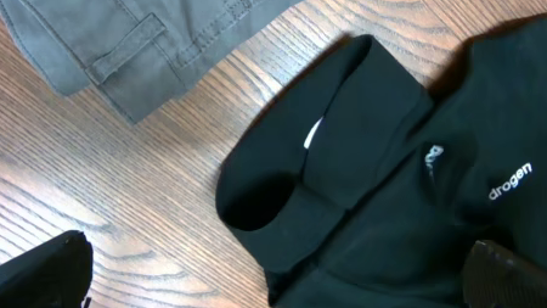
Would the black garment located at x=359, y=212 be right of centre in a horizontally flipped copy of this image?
no
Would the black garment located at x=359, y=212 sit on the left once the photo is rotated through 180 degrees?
yes
